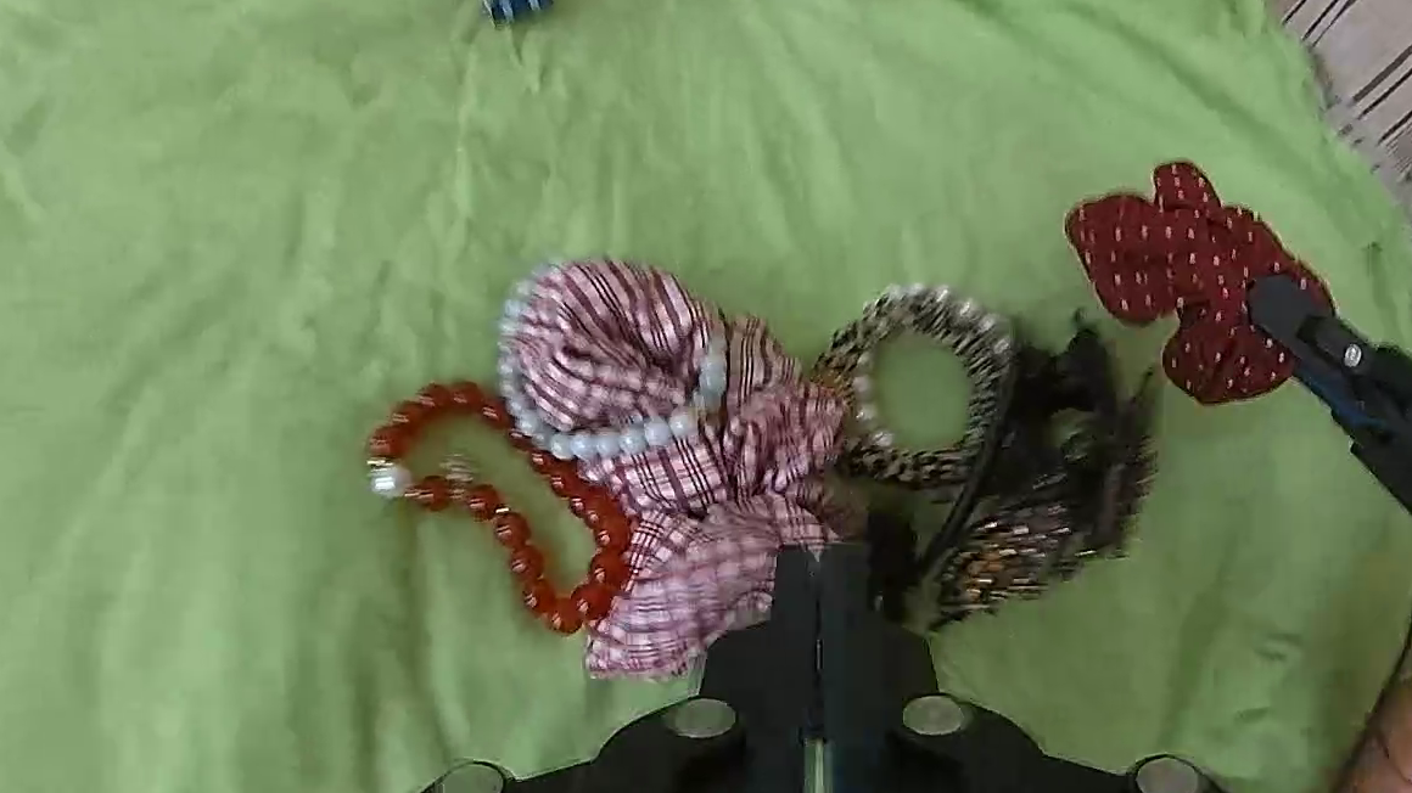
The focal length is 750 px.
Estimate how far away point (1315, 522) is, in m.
0.26
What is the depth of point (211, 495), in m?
0.12
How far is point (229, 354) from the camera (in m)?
0.13
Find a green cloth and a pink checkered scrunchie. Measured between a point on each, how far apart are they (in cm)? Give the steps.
Green cloth: at (191, 176), depth ≈ 13.8 cm
Pink checkered scrunchie: at (611, 342), depth ≈ 15.3 cm
Difference in the image plane ≈ 12.7 cm
Depth difference = 15.3 − 13.8 = 1.5 cm
Total distance = √(difference in the image plane² + depth difference²) = √(12.7² + 1.5²) = 12.8 cm
